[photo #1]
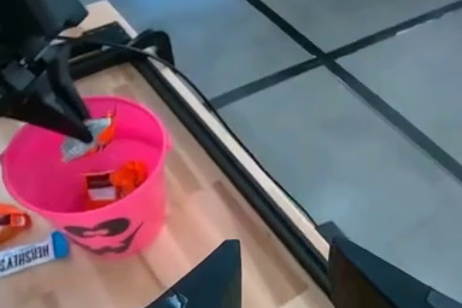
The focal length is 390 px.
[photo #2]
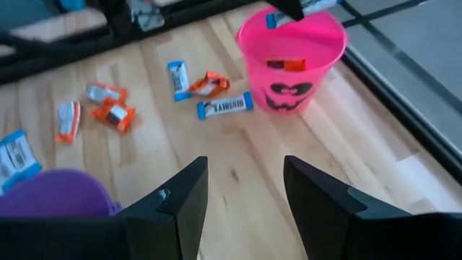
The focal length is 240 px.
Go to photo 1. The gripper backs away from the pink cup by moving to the right.
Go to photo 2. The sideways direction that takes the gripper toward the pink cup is right.
